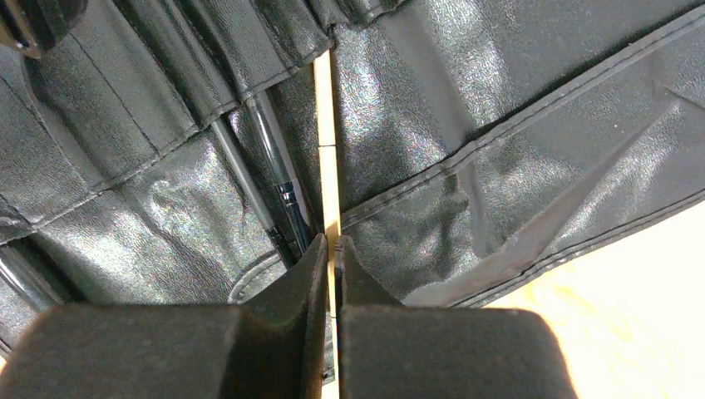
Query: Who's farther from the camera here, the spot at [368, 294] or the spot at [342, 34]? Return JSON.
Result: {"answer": "spot at [342, 34]"}
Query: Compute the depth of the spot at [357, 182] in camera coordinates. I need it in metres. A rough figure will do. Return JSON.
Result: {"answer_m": 0.15}
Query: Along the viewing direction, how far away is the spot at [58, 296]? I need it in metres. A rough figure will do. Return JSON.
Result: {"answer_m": 0.17}
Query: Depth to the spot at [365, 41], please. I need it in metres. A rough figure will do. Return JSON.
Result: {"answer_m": 0.14}
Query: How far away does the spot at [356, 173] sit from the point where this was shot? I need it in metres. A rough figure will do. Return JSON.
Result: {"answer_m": 0.15}
